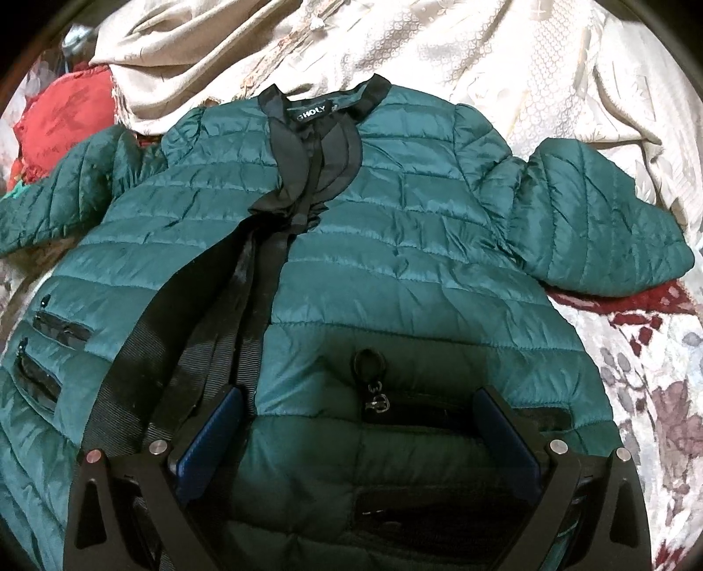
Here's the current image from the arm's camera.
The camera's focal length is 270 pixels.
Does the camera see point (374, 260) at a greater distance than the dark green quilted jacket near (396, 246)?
No
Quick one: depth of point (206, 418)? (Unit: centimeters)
About 7.6 centimeters
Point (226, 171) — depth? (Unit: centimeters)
About 23.8 centimeters
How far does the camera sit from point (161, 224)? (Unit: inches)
About 7.4 inches
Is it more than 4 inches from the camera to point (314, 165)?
Yes
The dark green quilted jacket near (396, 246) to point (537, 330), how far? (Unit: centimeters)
About 11.5 centimeters
